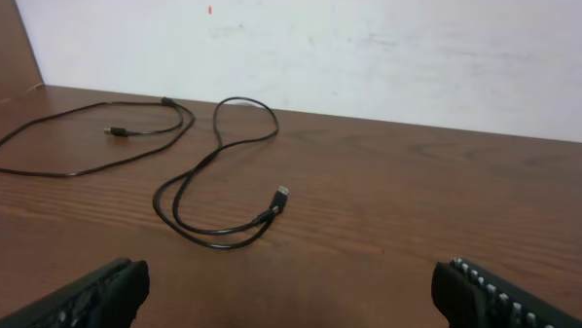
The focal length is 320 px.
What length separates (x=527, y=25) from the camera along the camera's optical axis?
1.646 ft

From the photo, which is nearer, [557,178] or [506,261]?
[506,261]

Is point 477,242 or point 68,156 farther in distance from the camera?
point 68,156

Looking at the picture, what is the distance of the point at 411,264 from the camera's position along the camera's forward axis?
0.31 meters

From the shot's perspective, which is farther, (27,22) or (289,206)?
(27,22)

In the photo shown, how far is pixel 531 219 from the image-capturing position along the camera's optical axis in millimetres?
387

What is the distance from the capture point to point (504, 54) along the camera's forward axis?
52.6 centimetres

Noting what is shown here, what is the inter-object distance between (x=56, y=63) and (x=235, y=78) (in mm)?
355

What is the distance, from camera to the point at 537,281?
305 millimetres

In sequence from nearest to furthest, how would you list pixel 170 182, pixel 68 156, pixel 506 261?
1. pixel 506 261
2. pixel 170 182
3. pixel 68 156

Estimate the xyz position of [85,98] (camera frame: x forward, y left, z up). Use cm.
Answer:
(59.3, 38.7, 12.3)

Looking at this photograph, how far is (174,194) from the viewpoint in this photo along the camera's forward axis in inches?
14.87

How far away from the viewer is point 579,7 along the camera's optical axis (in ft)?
1.59

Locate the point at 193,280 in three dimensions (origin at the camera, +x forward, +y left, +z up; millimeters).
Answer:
(278, 86, -103)

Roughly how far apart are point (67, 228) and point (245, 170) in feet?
0.68

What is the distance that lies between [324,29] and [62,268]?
0.49 meters

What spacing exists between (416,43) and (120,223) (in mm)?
514

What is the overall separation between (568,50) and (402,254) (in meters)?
0.48

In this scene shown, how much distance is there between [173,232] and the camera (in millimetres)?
325

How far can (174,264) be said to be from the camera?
11.45 inches

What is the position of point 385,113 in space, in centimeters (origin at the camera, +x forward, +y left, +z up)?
(60.0, -18.1, 9.6)

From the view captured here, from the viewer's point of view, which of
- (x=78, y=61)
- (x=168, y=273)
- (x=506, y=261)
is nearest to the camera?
(x=168, y=273)

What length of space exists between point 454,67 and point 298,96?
0.28 meters
